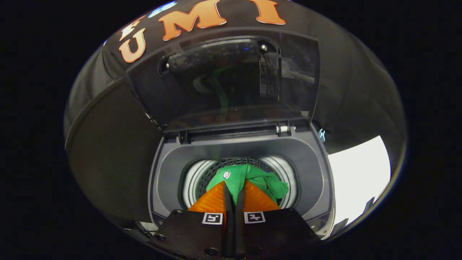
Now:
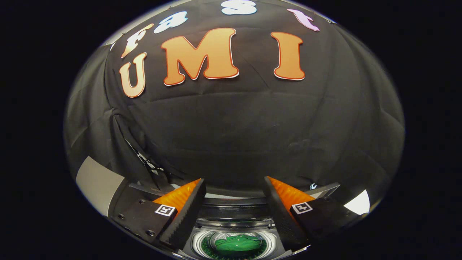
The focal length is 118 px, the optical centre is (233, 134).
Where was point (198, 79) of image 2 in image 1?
[192, 30]
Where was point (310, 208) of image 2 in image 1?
on the gripper
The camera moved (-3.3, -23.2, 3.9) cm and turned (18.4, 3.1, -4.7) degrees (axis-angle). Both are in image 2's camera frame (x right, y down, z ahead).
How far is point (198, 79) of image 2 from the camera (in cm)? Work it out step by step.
In image 1: (192, 30)
Lens distortion: too large to triangulate
Depth ≈ 48.6 cm
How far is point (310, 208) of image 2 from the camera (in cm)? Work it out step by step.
In image 1: it moves with the camera, so can't triangulate
Depth ≈ 5.8 cm
